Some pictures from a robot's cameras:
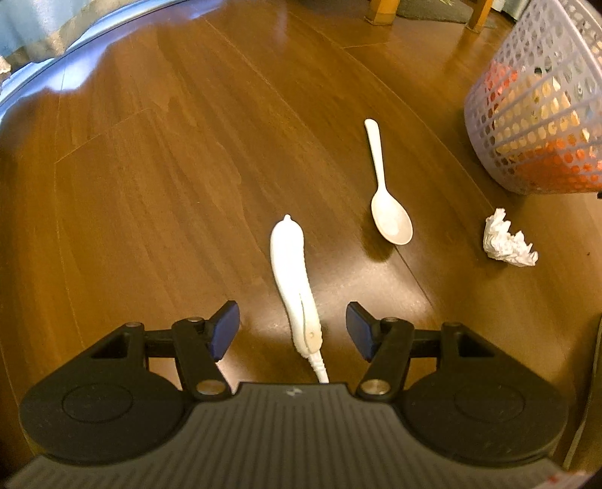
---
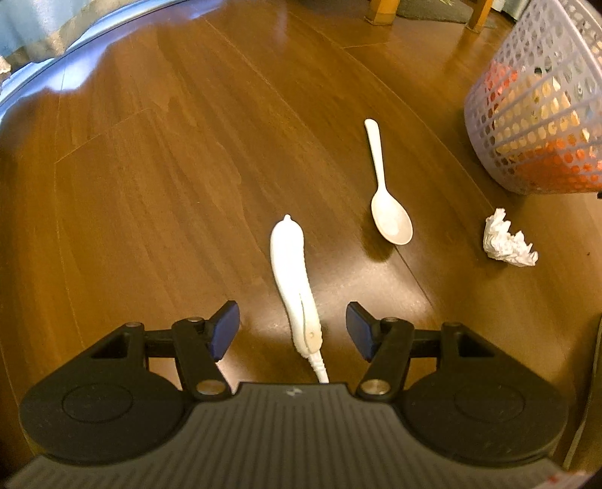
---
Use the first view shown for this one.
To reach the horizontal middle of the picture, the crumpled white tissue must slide left.
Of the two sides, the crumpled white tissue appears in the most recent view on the right.
